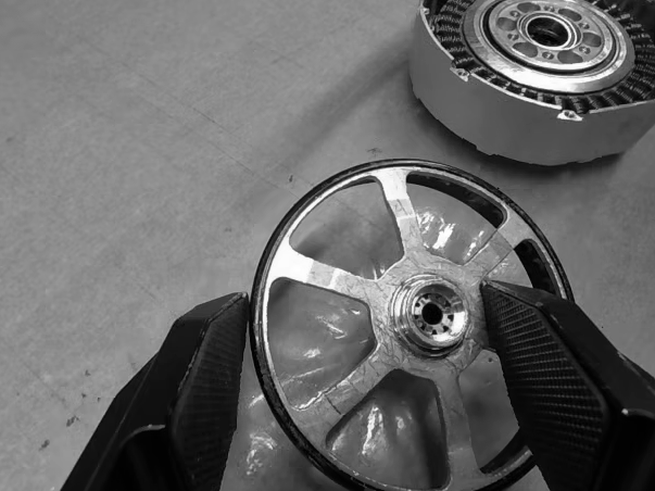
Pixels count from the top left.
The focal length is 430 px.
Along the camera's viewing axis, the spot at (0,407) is 11.3 cm out.
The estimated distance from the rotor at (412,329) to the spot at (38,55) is 18.6 cm.
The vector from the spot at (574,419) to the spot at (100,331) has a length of 11.9 cm.
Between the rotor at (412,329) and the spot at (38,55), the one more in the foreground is the rotor at (412,329).
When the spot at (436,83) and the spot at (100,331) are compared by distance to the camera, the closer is the spot at (100,331).
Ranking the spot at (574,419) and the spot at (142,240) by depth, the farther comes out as the spot at (142,240).
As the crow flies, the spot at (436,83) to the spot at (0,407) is 16.2 cm.
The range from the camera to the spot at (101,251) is 13.5 cm.
